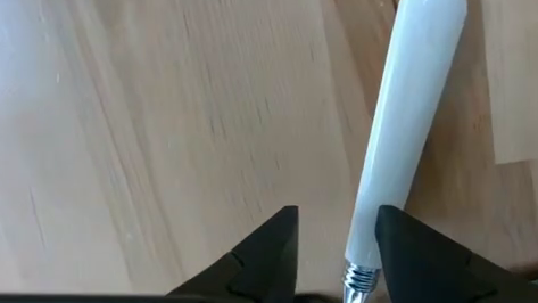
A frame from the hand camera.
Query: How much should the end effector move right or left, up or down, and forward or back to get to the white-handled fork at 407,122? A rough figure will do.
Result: Looks like 1 centimetre to the right, 3 centimetres up and 0 centimetres back.
